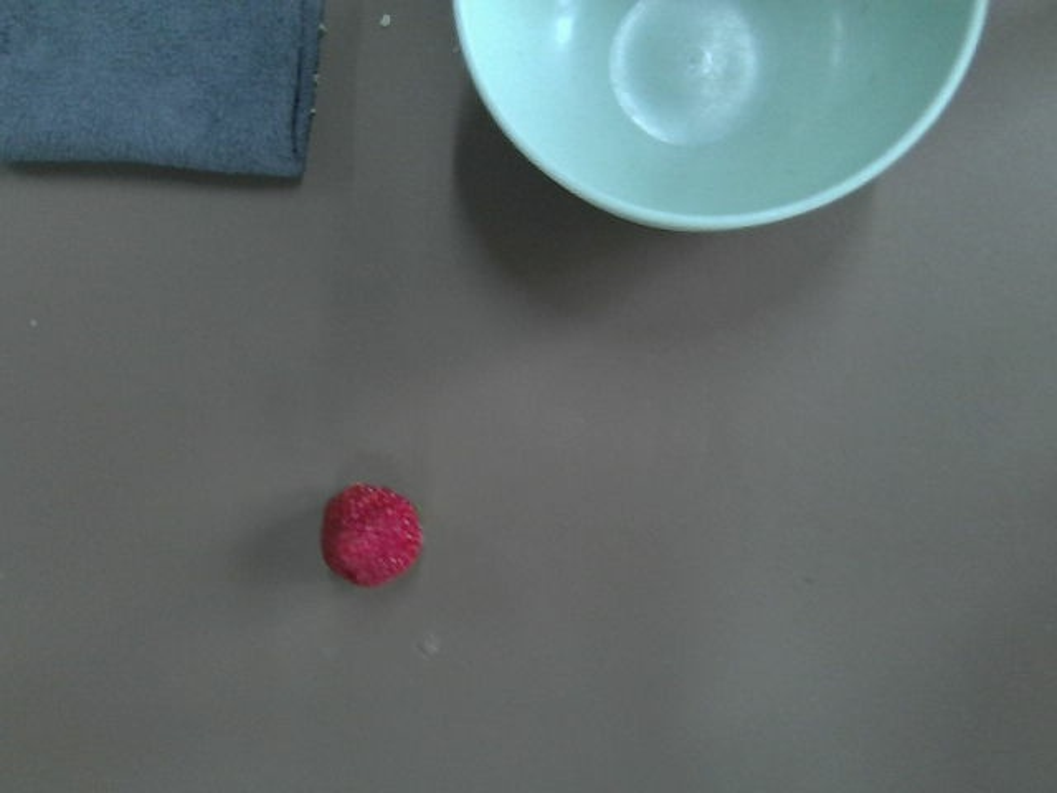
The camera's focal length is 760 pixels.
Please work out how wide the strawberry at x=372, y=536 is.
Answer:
around 3.1 cm
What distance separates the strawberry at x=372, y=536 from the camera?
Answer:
around 23.0 cm
